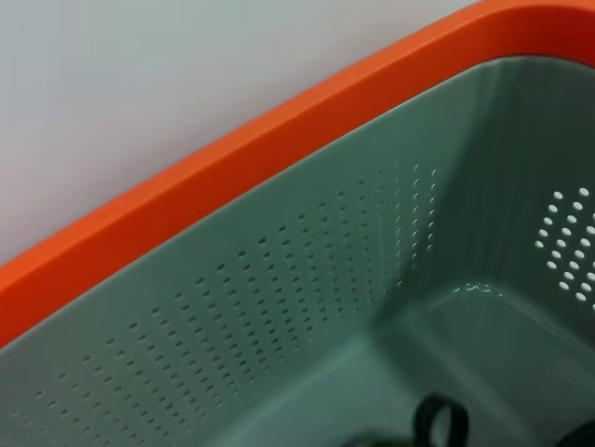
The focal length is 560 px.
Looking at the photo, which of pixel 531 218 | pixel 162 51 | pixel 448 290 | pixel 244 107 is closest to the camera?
pixel 162 51

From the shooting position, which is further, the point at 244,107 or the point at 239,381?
the point at 239,381

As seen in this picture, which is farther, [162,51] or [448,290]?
[448,290]

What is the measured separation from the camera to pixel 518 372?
31.7 cm

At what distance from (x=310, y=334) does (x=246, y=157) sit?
14.1 centimetres

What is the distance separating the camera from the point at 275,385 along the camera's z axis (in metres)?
0.324

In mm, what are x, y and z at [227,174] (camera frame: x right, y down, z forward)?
(-22, -18, 197)

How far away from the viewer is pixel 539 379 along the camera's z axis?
1.026 feet

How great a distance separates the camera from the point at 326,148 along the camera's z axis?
0.216m

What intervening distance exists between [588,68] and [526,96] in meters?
0.026

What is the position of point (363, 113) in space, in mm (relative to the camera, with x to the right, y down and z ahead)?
(28, -43, 216)

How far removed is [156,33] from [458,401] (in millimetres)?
246

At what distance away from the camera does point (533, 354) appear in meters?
0.322

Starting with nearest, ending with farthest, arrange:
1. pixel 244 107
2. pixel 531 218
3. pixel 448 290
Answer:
pixel 244 107, pixel 531 218, pixel 448 290

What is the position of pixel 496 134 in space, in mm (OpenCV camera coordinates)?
(93, -42, 257)

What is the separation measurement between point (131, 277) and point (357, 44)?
12.6 centimetres

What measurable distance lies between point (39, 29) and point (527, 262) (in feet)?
0.873

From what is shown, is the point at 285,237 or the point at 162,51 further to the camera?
the point at 285,237

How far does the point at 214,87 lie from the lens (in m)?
0.203

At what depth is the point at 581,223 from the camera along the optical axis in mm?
271

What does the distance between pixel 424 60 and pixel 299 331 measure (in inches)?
5.98

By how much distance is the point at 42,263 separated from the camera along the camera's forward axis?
17.6 centimetres

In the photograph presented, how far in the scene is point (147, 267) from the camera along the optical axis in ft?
0.664
